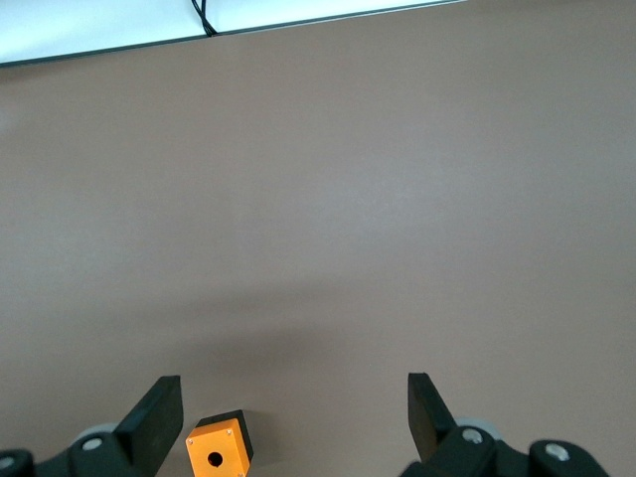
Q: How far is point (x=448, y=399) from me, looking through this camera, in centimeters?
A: roughly 60.6 cm
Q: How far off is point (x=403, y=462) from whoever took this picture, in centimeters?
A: roughly 61.1 cm
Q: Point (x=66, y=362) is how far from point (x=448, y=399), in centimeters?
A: roughly 62.3 cm
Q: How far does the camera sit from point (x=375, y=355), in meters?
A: roughly 0.609 m
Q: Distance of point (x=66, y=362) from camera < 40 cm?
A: no
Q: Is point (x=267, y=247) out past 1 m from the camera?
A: no
